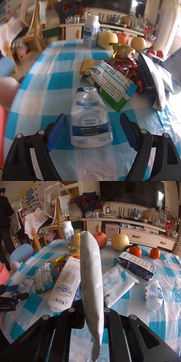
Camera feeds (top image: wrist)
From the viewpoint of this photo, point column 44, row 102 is 145 millimeters away.
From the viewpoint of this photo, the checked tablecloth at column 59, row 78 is 188 millimeters away.
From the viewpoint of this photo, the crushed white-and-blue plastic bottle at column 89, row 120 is 98 millimeters away.
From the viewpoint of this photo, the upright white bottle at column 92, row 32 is 259 millimeters away.
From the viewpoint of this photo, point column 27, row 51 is 1244 millimeters away.
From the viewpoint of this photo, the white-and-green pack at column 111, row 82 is 156 millimeters away.
